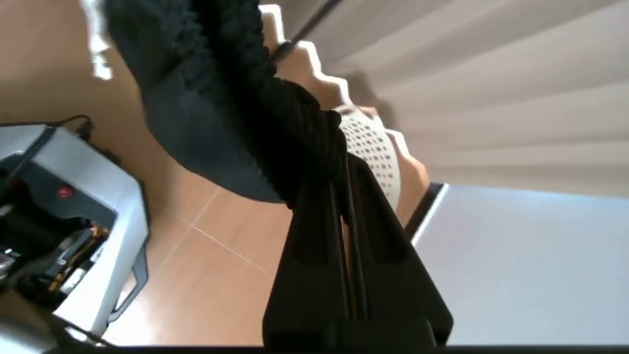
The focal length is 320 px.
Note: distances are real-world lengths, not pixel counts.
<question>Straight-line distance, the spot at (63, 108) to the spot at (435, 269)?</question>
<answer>144.8 cm</answer>
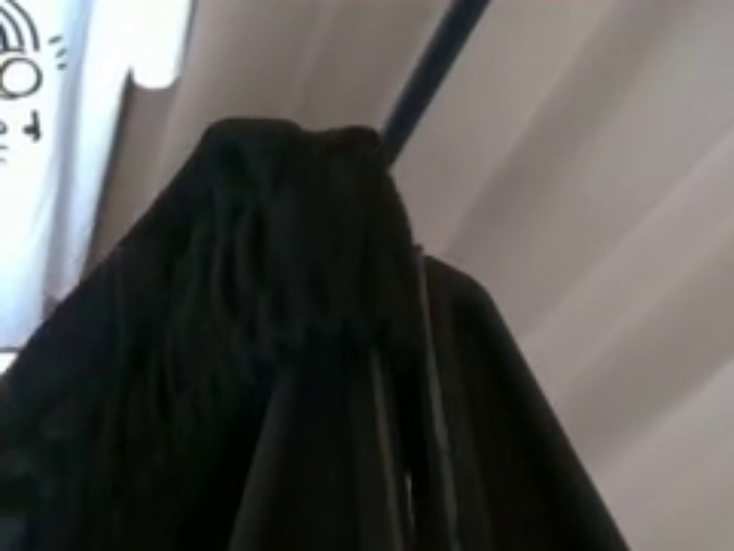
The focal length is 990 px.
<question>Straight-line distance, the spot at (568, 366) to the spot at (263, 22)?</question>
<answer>45.8 cm</answer>
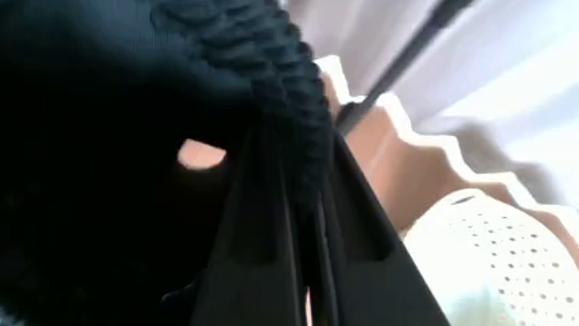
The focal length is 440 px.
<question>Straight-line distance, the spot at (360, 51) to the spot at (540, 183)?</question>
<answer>57.9 cm</answer>
